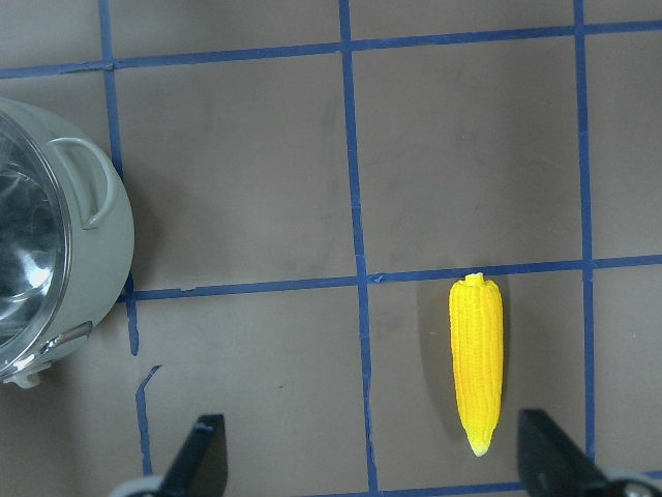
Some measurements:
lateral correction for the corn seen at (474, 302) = right
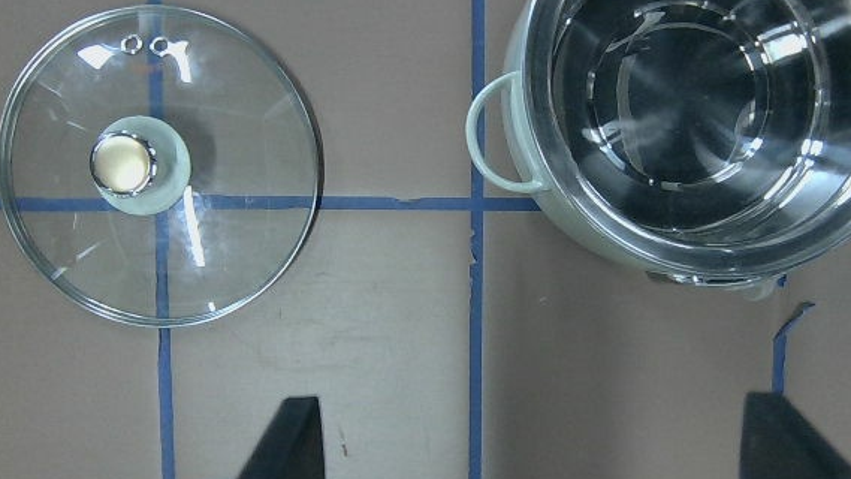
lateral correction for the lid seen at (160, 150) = left
